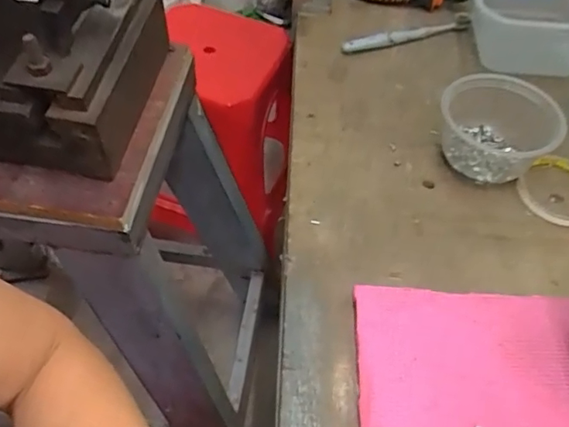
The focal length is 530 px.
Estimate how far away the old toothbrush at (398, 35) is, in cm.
66.3
